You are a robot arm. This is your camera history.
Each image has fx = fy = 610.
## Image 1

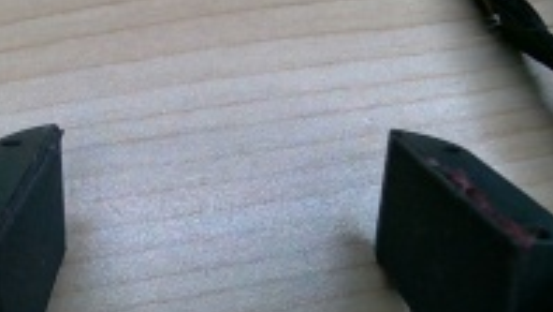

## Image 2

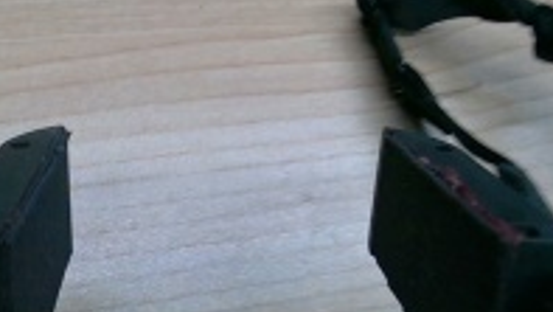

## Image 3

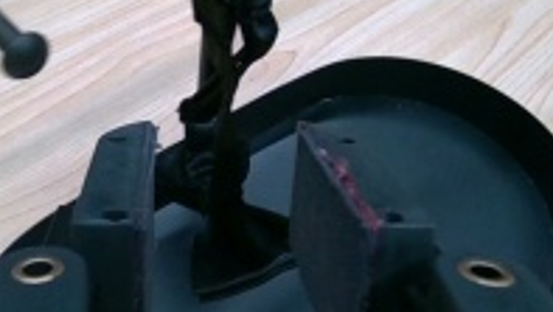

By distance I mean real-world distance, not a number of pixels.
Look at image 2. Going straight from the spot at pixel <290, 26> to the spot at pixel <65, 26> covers 0.060 m.
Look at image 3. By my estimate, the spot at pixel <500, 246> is 0.312 m from the camera.
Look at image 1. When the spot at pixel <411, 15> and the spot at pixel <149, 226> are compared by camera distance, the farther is the spot at pixel <411, 15>.
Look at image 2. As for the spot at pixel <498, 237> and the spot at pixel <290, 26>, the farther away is the spot at pixel <290, 26>.
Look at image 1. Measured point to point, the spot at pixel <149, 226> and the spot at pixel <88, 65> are 0.038 m apart.
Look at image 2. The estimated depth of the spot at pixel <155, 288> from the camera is 0.120 m.
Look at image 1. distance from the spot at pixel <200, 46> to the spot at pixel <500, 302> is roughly 0.081 m
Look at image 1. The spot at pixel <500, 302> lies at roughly 0.071 m from the camera.
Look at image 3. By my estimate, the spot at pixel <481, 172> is 0.338 m from the camera.
